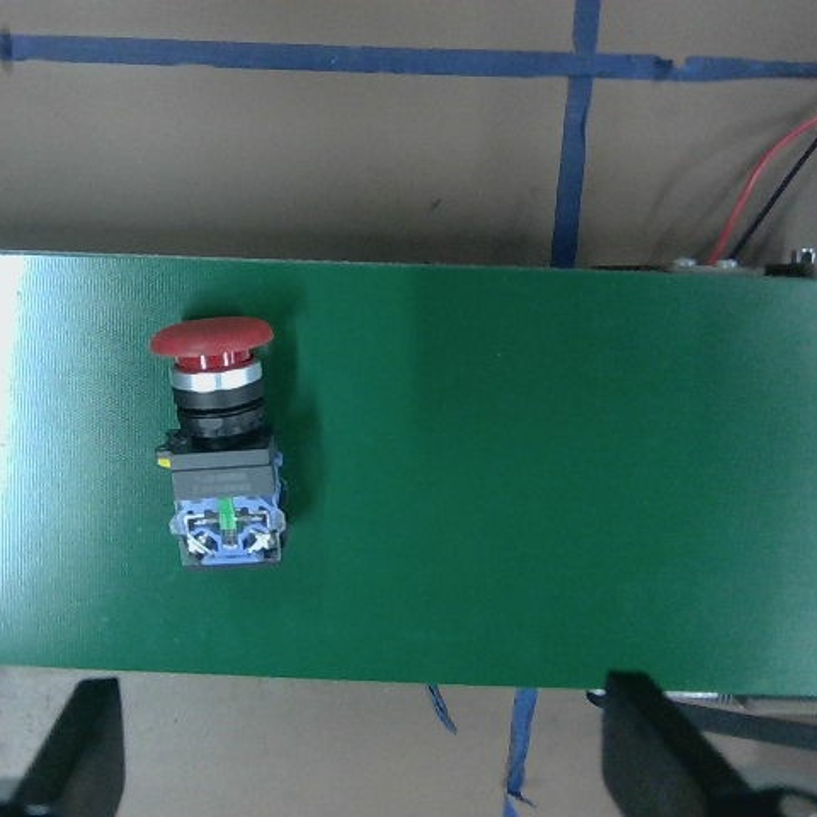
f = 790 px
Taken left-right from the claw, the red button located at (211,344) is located 4 centimeters to the left.
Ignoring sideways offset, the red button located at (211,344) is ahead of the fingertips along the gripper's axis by 9 centimeters.
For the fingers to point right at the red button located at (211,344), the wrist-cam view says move up.
